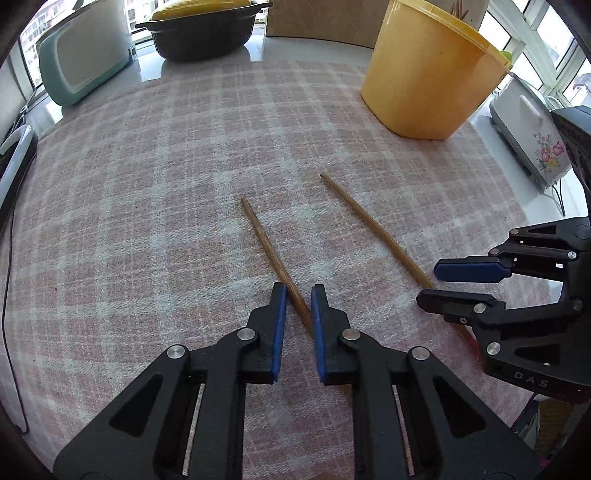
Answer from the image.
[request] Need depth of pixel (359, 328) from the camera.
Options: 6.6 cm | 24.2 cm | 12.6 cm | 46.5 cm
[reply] 12.6 cm
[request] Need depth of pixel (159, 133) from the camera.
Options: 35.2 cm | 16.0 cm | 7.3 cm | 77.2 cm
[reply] 16.0 cm
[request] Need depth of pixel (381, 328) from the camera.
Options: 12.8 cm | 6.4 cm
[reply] 12.8 cm
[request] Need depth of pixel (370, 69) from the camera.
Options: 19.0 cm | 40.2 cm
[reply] 19.0 cm
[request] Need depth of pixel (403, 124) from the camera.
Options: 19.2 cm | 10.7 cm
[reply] 19.2 cm
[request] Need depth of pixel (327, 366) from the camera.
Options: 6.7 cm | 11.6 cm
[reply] 6.7 cm
